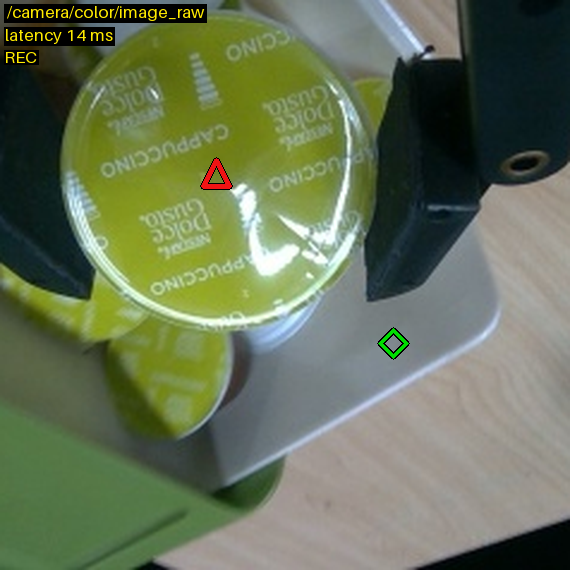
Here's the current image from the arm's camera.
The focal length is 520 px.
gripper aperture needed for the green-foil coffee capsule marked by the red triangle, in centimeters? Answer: 4 cm
